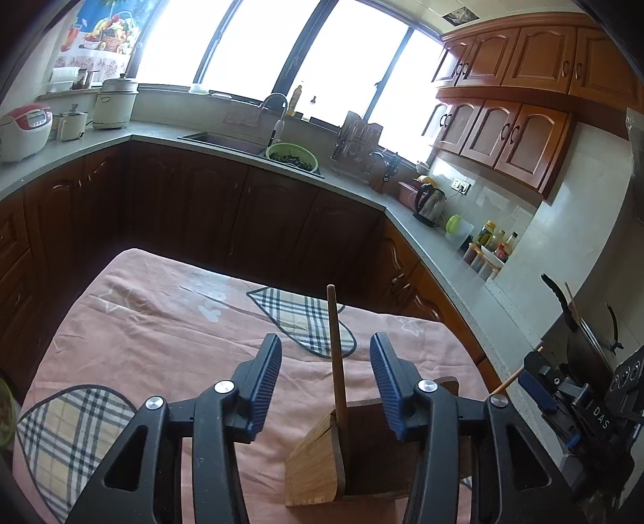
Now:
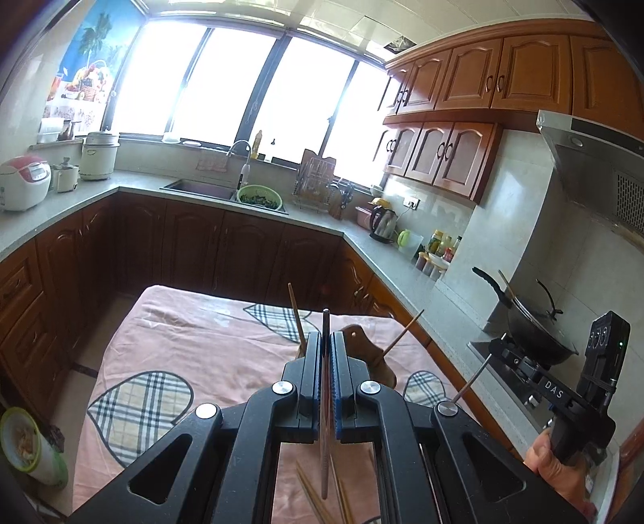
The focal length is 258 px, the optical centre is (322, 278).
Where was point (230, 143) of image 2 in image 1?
[265, 98]
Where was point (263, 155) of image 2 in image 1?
[300, 114]
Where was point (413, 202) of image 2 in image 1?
[463, 186]
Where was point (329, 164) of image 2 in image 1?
[374, 130]
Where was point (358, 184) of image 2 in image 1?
[403, 158]
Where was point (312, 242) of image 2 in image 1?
[349, 215]
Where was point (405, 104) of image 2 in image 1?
[465, 77]
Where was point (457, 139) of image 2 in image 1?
[525, 122]
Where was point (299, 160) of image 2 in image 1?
[340, 123]
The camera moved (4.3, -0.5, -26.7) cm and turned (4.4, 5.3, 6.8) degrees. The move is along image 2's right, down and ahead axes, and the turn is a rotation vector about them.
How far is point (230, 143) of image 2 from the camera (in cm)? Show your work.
In image 1: (265, 98)
Lens distortion: too large to triangulate
Depth by eye: about 163.4 cm
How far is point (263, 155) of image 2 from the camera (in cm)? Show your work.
In image 1: (300, 114)
Lens distortion: too large to triangulate
Depth by eye: about 168.7 cm
